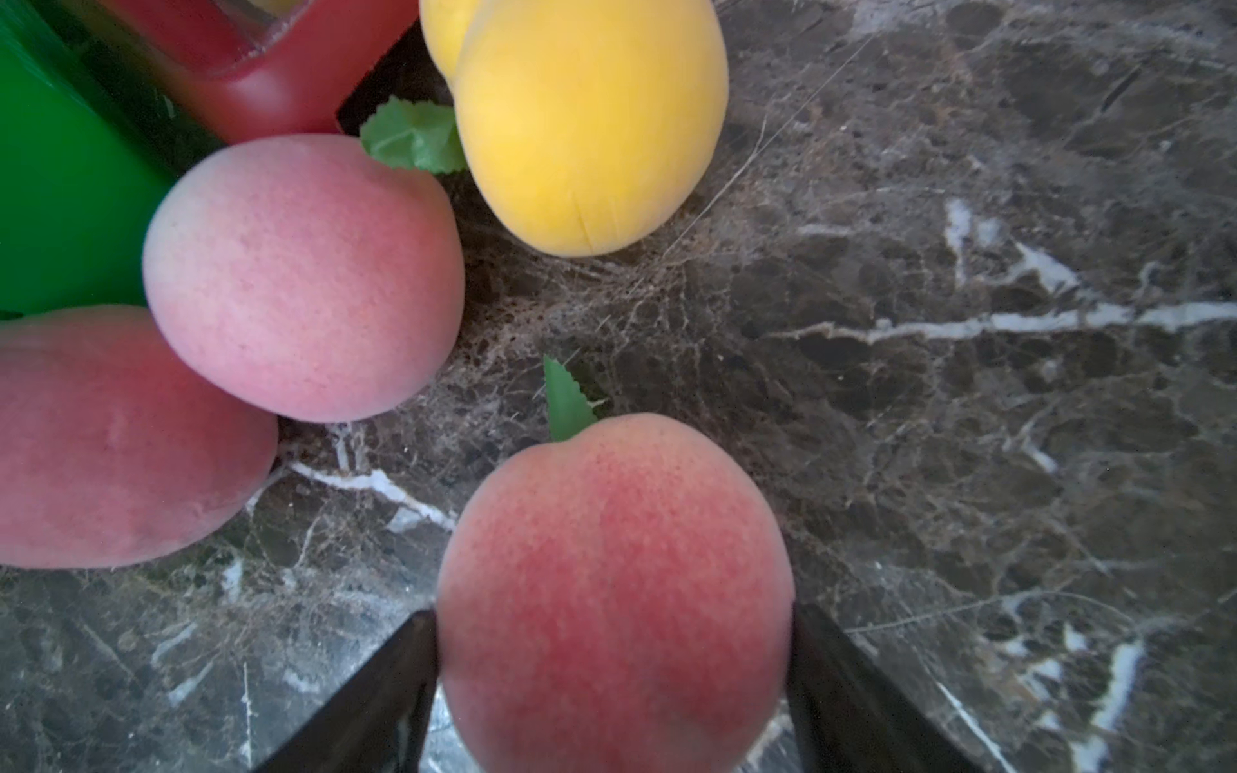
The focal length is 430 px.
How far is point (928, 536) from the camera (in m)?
0.14
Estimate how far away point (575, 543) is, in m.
0.08
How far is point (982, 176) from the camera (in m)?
0.14
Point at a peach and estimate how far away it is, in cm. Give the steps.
Pixel: (616, 583)
Edges: (438, 593), (793, 593)
Size in pixels = 793 - 438 = 355 px
Physical size ~ 7.2 cm
Distance from the camera = focal length * physical size / size in pixels = 430 * 7.2 / 355 = 8.7 cm
